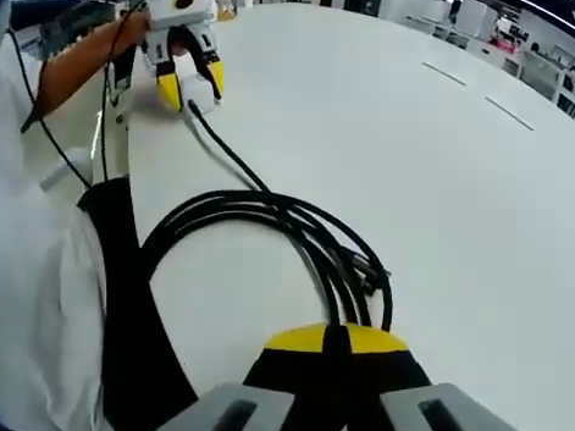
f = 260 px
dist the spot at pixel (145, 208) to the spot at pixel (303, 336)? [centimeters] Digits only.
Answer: 15.8
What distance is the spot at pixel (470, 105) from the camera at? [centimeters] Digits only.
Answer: 31.8
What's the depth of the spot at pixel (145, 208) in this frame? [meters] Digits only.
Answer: 0.184
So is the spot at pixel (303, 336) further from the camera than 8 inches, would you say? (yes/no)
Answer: no
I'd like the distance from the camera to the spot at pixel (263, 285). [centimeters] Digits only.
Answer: 14.5
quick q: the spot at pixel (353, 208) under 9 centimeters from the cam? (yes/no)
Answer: no
